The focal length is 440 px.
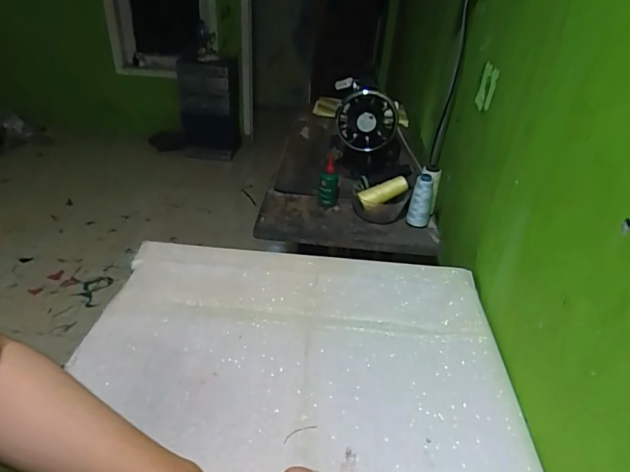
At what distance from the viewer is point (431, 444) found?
0.518 meters

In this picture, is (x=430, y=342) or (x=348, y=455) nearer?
(x=348, y=455)

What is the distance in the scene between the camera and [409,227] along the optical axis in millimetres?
929

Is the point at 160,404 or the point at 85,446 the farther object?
the point at 160,404

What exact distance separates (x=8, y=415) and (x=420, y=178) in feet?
2.430

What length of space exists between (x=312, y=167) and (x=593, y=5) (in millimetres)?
625

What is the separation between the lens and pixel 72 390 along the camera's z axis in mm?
344

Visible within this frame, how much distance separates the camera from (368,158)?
1004 millimetres

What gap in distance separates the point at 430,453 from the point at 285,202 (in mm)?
603

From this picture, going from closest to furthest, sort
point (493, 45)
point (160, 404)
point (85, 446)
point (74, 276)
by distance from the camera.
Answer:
point (85, 446), point (160, 404), point (493, 45), point (74, 276)

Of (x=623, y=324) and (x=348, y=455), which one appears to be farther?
(x=348, y=455)

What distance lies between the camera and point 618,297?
39.5cm

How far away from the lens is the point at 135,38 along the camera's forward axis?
254.9cm

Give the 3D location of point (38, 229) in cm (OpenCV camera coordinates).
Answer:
(-129.5, -2.9, 204.0)

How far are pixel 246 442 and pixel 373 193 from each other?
0.558m

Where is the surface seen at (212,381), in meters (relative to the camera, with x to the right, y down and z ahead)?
(-0.137, 0.195, 0.582)

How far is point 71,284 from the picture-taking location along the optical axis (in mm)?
1779

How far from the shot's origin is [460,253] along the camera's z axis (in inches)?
32.64

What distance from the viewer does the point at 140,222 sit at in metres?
2.157

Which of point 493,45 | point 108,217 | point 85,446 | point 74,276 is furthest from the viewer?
point 108,217

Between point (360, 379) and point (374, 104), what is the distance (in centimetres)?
58.8

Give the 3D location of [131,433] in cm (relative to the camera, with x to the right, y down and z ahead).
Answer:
(-14.3, 15.3, 33.9)

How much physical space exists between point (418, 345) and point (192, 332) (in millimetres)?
336
